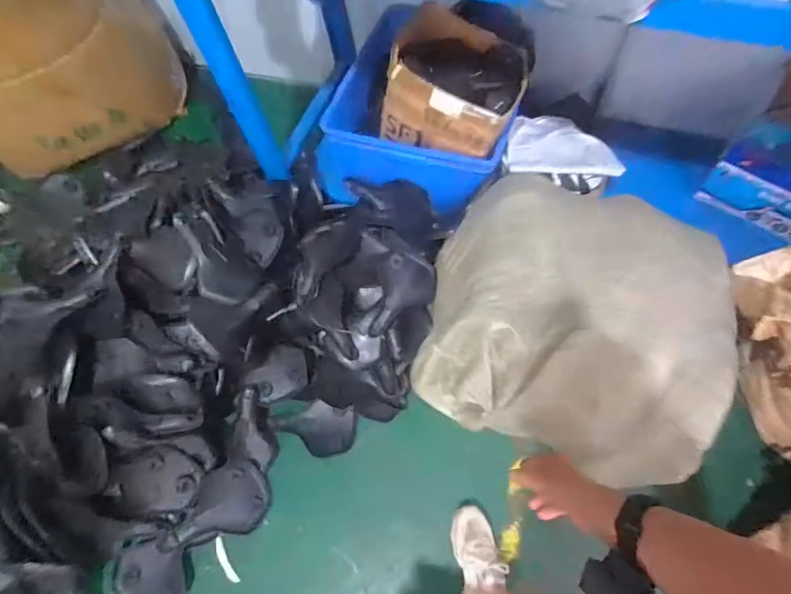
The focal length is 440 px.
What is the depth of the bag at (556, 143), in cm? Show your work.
Opposite edges: (503, 160), (624, 166)
True size ≈ 36.1 cm
Apparent size = √((624 - 503)² + (166 - 160)²) = 121 px
Distance = focal length × true size / apparent size = 440 × 36.1 / 121 = 131.3 cm
